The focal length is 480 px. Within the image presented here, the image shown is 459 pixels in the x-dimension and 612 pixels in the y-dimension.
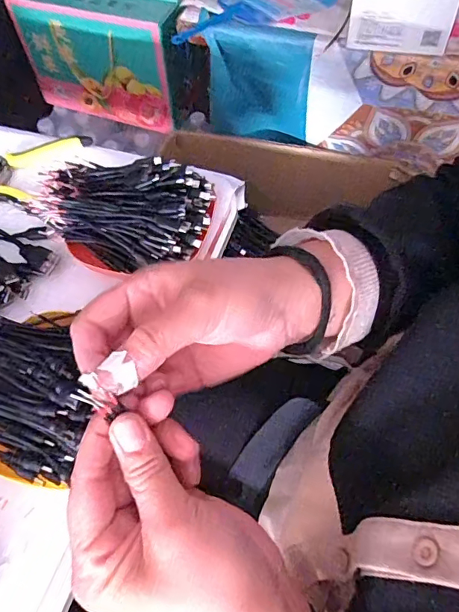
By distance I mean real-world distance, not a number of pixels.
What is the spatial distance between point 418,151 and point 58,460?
0.66 meters

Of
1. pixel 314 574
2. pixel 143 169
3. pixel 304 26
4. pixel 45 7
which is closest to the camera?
pixel 314 574

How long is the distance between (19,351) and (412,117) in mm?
604

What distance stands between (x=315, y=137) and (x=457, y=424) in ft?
1.95

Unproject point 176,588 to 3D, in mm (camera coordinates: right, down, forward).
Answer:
(-22, 114, 207)

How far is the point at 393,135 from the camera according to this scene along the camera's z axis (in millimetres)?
715

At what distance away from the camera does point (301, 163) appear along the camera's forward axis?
0.80 metres

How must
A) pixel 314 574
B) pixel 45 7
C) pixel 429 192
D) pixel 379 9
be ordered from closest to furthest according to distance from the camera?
pixel 314 574 → pixel 429 192 → pixel 379 9 → pixel 45 7

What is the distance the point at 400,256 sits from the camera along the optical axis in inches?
14.03

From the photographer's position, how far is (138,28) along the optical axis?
2.568ft

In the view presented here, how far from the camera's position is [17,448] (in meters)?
0.36

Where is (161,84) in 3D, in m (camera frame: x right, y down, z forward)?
(-0.130, -0.424, 0.881)

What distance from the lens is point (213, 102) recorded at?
0.78 meters

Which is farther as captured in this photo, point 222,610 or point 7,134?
point 7,134

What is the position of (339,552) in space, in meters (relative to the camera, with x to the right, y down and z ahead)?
(0.066, 0.147, 0.308)

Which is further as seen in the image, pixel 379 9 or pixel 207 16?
pixel 207 16

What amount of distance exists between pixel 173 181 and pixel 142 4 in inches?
22.58

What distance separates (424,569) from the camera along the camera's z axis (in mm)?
225

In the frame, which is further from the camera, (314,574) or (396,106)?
(396,106)

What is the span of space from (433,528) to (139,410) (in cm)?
14.6

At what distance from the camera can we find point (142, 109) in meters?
0.95

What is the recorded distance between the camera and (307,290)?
11.05 inches

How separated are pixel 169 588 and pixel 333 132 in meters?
0.69
